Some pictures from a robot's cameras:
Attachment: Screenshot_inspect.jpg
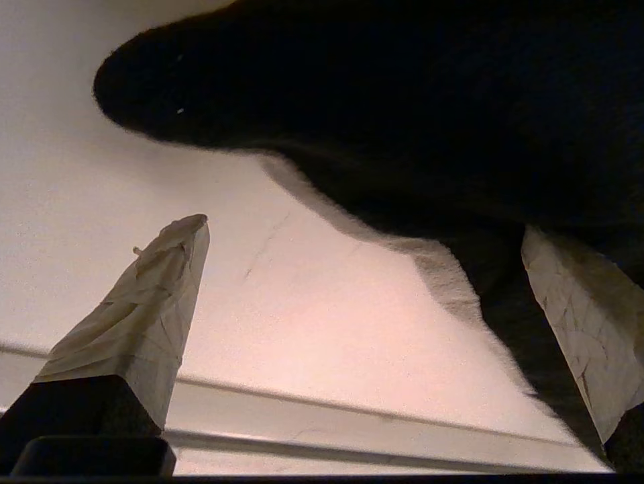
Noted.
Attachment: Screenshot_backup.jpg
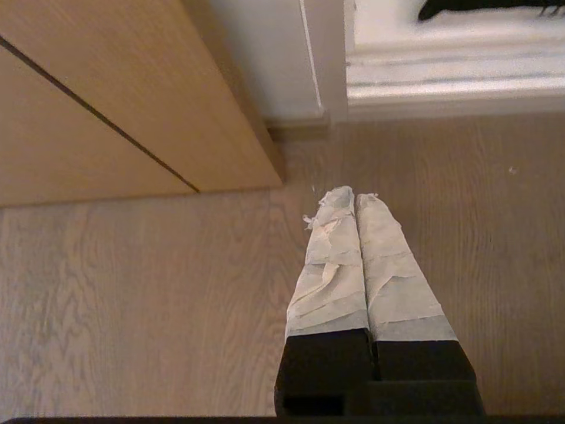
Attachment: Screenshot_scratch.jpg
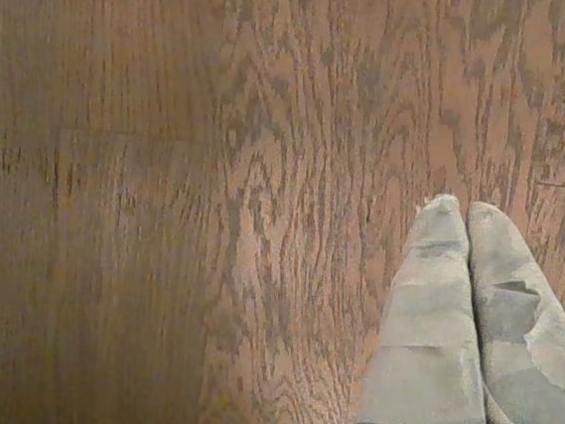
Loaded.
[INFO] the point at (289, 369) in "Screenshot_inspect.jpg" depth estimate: 210 millimetres.
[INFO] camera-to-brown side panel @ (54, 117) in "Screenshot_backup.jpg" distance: 419 millimetres.
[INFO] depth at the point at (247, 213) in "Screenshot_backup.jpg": 704 millimetres.
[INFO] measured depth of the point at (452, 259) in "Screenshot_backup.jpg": 622 millimetres.
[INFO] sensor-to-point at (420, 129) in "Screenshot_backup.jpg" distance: 687 millimetres.
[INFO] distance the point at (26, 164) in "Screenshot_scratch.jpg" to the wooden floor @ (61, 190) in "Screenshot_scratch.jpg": 34 millimetres.
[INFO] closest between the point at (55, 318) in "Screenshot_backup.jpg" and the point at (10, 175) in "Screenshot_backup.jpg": The point at (10, 175) in "Screenshot_backup.jpg".
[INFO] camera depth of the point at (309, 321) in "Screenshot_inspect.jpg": 199 millimetres.
